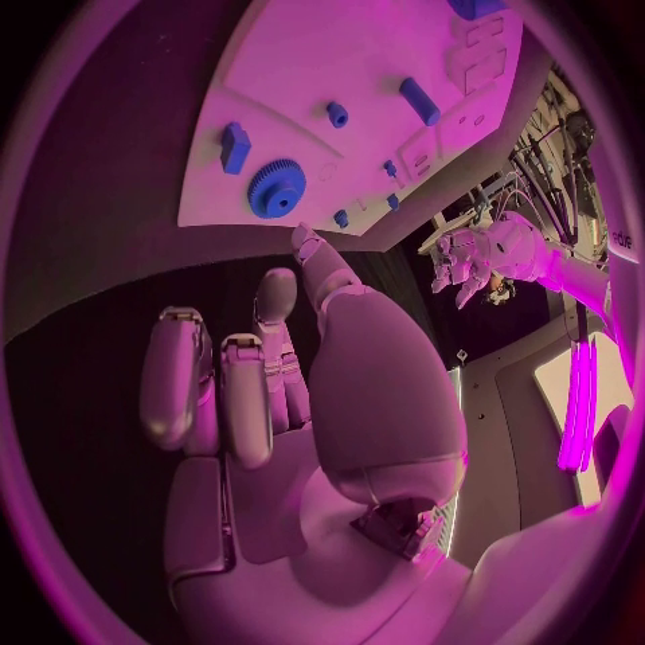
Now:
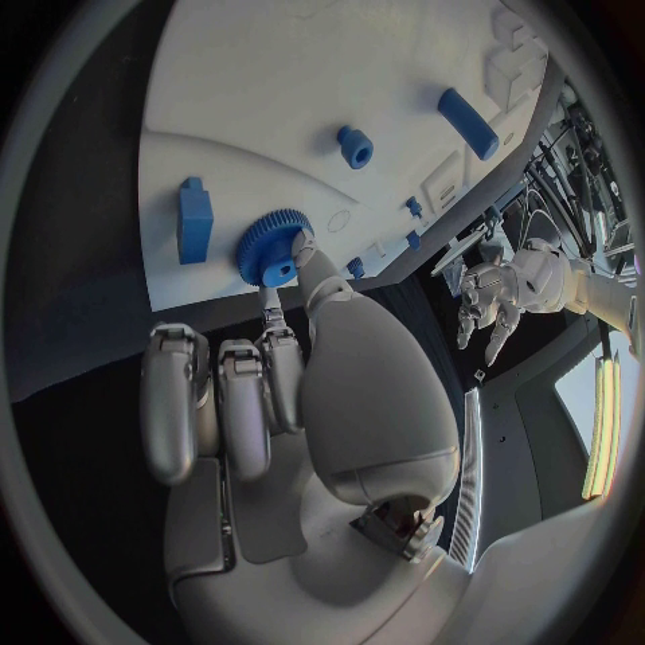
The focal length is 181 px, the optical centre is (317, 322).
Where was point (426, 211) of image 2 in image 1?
[403, 176]
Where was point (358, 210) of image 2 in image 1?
[342, 164]
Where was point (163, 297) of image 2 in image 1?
[189, 213]
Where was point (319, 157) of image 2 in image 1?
[315, 120]
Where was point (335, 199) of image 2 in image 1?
[324, 152]
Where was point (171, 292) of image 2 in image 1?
[196, 209]
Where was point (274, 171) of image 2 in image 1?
[285, 126]
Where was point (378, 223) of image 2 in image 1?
[359, 179]
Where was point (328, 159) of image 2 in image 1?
[320, 121]
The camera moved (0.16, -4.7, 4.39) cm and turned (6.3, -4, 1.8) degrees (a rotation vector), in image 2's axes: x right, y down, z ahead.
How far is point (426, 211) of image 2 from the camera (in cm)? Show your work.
Same point in image 1: (403, 176)
Lens distortion: too large to triangulate
Depth ≈ 21.8 cm
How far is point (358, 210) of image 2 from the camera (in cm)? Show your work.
Same point in image 1: (342, 164)
Lens distortion: too large to triangulate
Depth ≈ 14.8 cm
